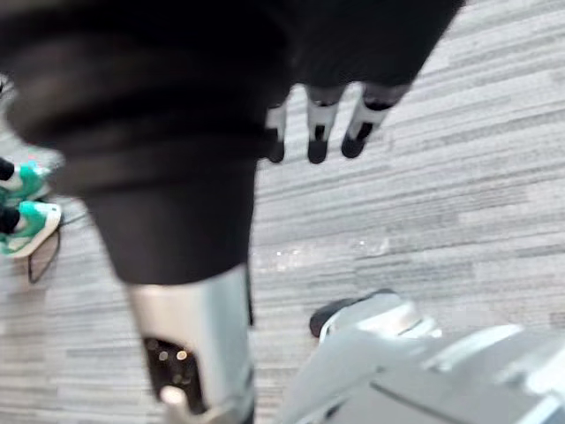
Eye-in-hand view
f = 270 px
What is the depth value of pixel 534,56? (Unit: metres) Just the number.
0.519

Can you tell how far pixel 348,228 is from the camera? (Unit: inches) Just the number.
22.6

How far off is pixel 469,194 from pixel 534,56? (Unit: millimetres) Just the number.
317

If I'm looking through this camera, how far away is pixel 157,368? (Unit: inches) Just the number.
2.1

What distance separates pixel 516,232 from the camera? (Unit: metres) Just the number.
0.480

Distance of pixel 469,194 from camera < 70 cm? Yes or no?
yes

